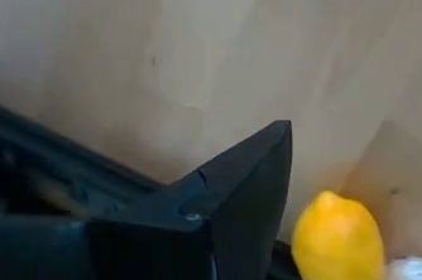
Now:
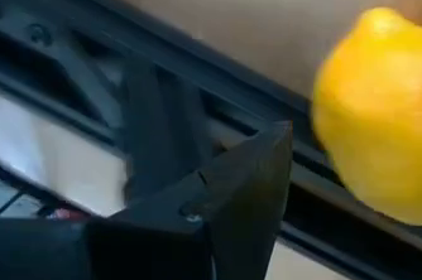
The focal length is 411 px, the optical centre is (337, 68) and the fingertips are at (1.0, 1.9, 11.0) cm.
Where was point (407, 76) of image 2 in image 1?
[342, 227]
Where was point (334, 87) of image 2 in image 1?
[306, 238]
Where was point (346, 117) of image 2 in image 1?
[313, 255]
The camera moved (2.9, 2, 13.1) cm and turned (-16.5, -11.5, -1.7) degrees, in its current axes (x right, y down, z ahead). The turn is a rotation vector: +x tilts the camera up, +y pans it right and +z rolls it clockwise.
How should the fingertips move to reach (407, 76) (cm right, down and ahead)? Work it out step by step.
Same point in image 1: (342, 227)
Lens distortion: small, but the parallax is too slight for a reliable depth
Depth by eye ≈ 11.5 cm
Right of the camera = (x - centre x) × depth / focal length = (407 - 337) × 11.5 / 411 = 2.0 cm
Down from the camera = (y - centre y) × depth / focal length = (76 - 68) × 11.5 / 411 = 0.2 cm
From the fingertips = (right, down, depth) - fingertips = (2.0, 0.2, 11.5) - (1.0, 1.9, 11.0) = (1.0, -1.7, 0.5) cm
Would closing now pinch that exact spot? maybe
